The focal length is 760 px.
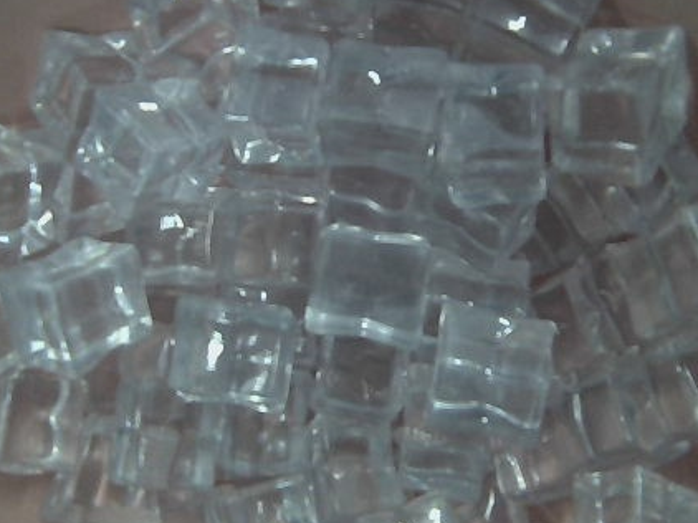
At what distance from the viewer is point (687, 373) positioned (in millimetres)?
157

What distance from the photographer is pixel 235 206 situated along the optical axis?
16.8cm

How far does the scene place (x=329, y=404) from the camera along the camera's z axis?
17.4 centimetres

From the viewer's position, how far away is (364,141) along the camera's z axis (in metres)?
0.161

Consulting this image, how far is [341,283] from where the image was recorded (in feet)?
0.550

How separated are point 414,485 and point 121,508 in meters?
0.068

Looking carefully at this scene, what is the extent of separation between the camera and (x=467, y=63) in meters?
0.155

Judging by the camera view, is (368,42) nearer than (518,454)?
Yes

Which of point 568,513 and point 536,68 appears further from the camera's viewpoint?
point 568,513

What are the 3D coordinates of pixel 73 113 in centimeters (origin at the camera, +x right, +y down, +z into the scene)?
(-5.9, -3.2, 16.4)

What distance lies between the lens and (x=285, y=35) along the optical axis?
0.158 meters

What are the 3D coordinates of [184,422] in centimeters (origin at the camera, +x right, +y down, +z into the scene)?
(-3.8, 3.7, 18.0)

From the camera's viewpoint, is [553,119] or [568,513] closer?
[553,119]

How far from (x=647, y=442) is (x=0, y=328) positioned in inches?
5.52

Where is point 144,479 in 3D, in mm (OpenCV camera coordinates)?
(-48, 51, 183)

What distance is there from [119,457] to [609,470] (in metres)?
0.112

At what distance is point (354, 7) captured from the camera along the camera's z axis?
0.500 ft

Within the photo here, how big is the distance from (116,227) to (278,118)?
43 mm

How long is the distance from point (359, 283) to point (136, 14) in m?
0.076

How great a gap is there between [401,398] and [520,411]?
2.6 centimetres

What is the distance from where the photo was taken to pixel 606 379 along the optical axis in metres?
0.170
